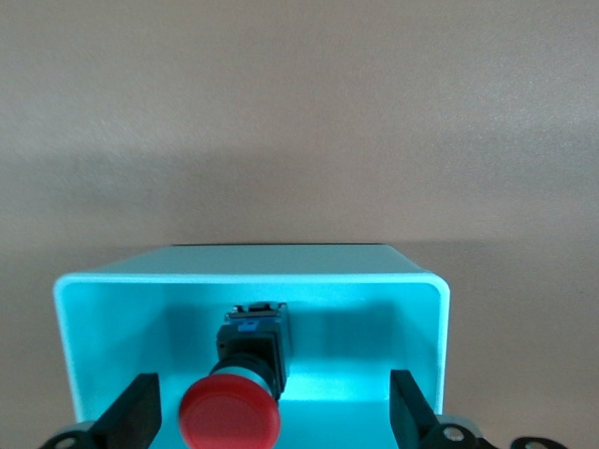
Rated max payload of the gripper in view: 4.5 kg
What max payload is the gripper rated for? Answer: 4.5 kg
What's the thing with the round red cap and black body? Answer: A push button switch
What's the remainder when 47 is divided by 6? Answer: The remainder is 5, since 6 times 7 is 42.
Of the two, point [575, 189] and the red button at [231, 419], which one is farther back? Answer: point [575, 189]
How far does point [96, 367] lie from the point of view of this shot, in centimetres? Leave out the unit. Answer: 16.1
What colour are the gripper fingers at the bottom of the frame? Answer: Black
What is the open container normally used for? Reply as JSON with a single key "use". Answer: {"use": "holding or storing small items"}
